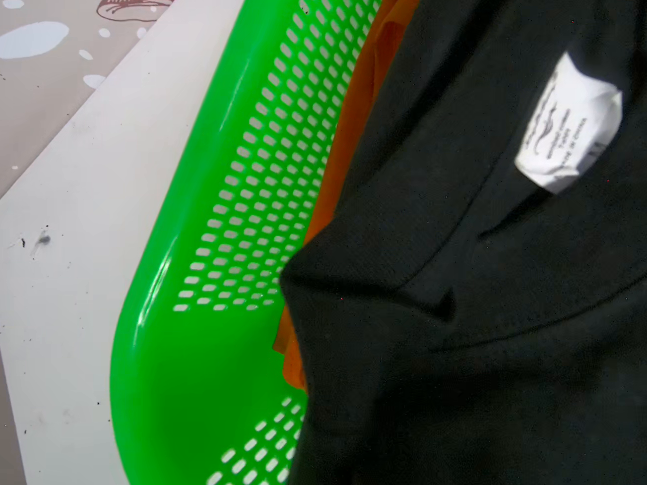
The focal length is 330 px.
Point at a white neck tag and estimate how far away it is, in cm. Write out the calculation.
Pixel: (577, 116)
Opposite edges: (539, 185), (597, 79)
Apparent span = √((597 - 539)² + (185 - 79)²) = 121 px
True span ≈ 3.1 cm
Distance = focal length · true span / apparent span = 330 · 3.1 / 121 = 8.5 cm
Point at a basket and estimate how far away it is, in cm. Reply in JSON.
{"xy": [206, 407], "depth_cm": 16.7}
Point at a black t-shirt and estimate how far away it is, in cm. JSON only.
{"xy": [563, 356], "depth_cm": 9.1}
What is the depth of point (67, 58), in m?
0.343
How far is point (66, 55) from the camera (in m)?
0.341
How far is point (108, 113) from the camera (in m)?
0.335
